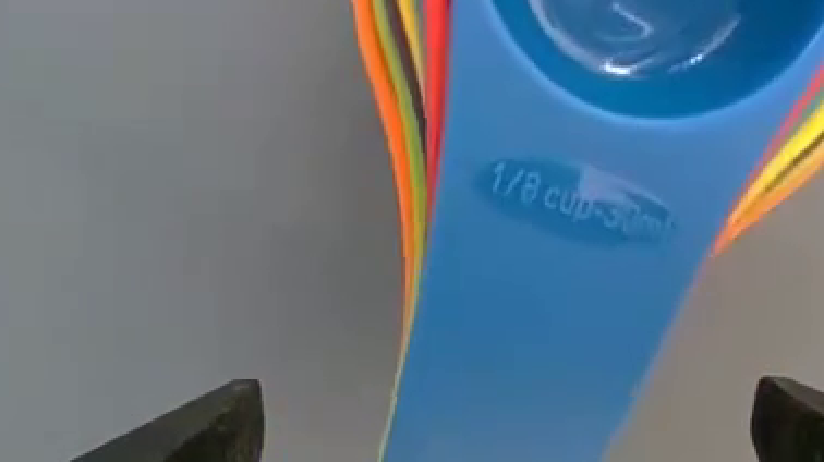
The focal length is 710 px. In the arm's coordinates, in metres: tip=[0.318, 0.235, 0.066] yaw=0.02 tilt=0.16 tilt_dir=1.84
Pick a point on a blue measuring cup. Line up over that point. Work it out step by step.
Blue measuring cup: at (652, 20)
Going straight down, the gripper lands at: (529, 412)
Error right in the image ~ 0.016 m
Error up in the image ~ 0.059 m
Image right, in the arm's axes = (cos(yaw), sin(yaw)) = (cos(0.02), sin(0.02)) = (1.000, 0.020)
Image up, in the arm's axes = (-sin(yaw), cos(yaw)) = (-0.020, 1.000)
Move = error right * image right + error up * image up = 0.016 * (1.000, 0.020) + 0.059 * (-0.020, 1.000) = (0.015, 0.059) m
New position = tip + move = (0.318, 0.235) + (0.015, 0.059) = (0.333, 0.294) m
Length of the move = sqrt(0.015**2 + 0.059**2) = 0.061 m
Lined up to begin with (within 0.02 m)? 0.061 >= 0.02, so no
